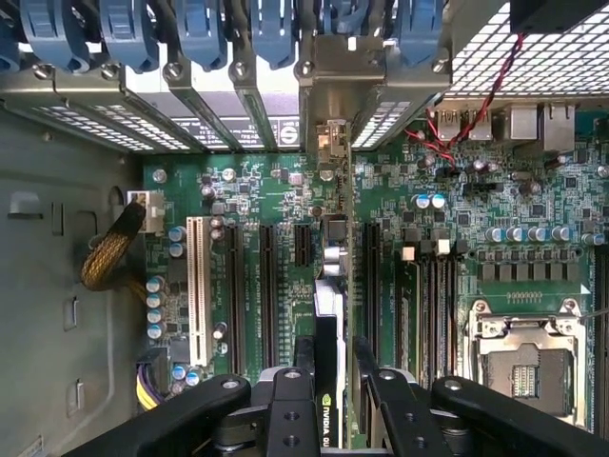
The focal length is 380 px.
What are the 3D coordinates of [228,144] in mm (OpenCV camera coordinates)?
(-41, -48, 203)

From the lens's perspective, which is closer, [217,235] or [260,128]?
[260,128]

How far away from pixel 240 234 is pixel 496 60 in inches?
6.01

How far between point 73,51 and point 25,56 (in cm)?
2.0

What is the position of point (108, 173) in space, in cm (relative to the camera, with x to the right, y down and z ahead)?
(-10.5, -3.1, 19.8)

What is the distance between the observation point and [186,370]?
22.2cm

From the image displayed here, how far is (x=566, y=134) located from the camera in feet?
0.643

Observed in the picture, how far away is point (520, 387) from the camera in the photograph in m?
0.228

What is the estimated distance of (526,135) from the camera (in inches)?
7.75

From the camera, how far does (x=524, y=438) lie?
8.7 cm

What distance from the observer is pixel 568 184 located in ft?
0.739

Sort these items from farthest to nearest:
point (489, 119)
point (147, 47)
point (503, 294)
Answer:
1. point (503, 294)
2. point (489, 119)
3. point (147, 47)

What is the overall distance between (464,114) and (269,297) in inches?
5.98

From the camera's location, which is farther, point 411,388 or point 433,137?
point 433,137

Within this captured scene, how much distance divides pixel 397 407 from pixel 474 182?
6.43 inches

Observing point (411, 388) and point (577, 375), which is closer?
point (411, 388)

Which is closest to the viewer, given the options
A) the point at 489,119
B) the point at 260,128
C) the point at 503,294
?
the point at 260,128

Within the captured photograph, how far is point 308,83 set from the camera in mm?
118

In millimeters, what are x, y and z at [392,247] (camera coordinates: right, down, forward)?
(52, 9, 225)

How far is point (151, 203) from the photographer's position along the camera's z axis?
0.680 ft

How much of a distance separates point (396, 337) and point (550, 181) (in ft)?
0.436

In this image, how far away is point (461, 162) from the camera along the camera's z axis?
222 mm

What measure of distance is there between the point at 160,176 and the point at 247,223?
0.193 ft
